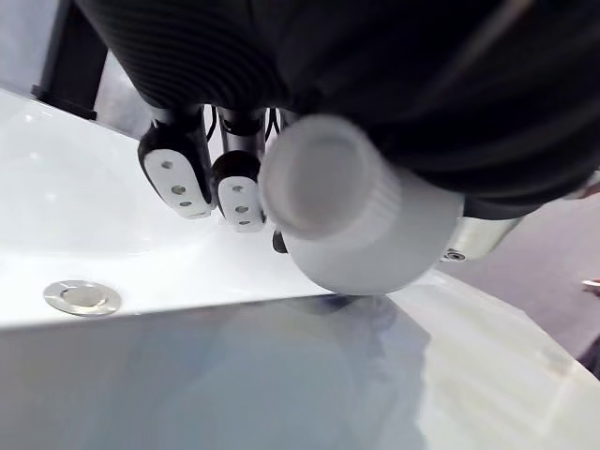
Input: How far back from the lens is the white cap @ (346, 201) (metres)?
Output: 0.067 metres
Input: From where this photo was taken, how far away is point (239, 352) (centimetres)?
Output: 17.2 centimetres
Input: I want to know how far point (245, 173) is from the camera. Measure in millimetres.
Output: 103 millimetres
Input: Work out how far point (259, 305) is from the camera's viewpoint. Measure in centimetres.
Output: 23.4 centimetres
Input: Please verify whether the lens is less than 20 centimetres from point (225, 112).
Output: yes
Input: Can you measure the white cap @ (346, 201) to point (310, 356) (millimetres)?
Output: 152 millimetres
